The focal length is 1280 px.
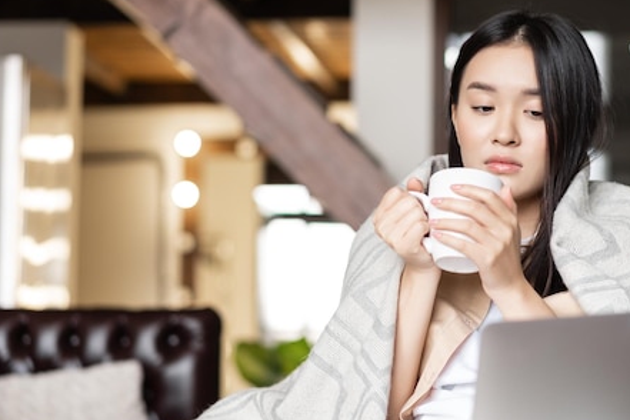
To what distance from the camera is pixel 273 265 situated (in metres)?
9.50

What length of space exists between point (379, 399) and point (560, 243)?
274mm

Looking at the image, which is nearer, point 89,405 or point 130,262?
point 89,405

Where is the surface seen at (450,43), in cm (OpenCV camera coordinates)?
(50, -62, 474)

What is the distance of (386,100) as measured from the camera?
15.4ft

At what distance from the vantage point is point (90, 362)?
3078 mm

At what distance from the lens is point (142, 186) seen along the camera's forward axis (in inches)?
371

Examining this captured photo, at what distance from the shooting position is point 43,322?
3090 millimetres

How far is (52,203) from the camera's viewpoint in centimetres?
638

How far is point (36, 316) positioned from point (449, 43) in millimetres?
2187

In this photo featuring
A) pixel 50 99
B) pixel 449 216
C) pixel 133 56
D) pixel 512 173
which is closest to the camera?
pixel 449 216

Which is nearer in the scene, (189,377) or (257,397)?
(257,397)

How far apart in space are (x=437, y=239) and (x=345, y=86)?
7.87 m

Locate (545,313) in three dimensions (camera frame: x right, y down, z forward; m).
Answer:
(0.25, 0.11, 1.39)

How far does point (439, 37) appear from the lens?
4.69 metres

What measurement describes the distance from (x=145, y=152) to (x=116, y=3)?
293 centimetres

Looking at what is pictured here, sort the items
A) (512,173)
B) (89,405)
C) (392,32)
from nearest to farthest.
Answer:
1. (512,173)
2. (89,405)
3. (392,32)

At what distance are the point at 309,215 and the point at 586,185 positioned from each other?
8122 millimetres

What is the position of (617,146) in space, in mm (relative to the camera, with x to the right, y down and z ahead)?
(1169, -246, 4889)

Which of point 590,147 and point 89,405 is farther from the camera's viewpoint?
point 89,405

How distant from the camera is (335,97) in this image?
917cm

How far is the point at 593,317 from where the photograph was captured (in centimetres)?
106

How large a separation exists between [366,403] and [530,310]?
0.23m
